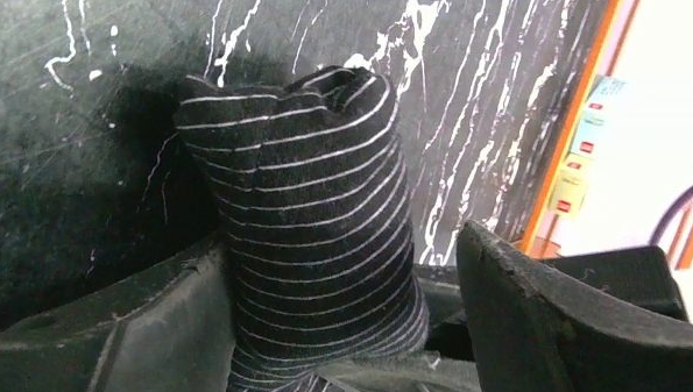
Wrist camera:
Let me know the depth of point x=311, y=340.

Close to 13.0 centimetres.

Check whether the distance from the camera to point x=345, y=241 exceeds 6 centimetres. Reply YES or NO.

YES.

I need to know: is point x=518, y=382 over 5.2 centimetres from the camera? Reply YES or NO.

YES.

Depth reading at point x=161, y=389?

Point x=161, y=389 sits about 8.8 centimetres away.

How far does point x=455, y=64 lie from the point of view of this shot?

It's 24.7 centimetres away.

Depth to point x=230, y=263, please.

The camera is 12.8 centimetres from point x=230, y=263.

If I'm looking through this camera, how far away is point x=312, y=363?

The depth is 13.6 centimetres.

